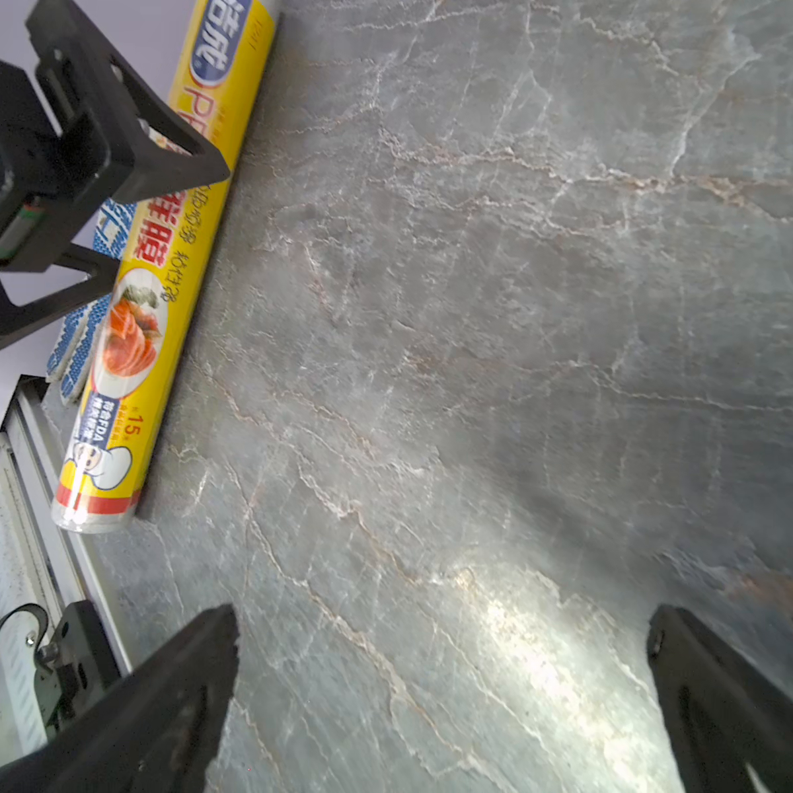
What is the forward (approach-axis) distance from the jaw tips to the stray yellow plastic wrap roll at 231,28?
23.2 centimeters
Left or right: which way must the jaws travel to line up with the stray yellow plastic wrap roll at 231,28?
Left
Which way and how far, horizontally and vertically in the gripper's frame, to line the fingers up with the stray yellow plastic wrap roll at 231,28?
Left by 11.3 centimeters / up by 14.3 centimeters
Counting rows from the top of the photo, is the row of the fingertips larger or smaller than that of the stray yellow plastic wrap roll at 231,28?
Larger
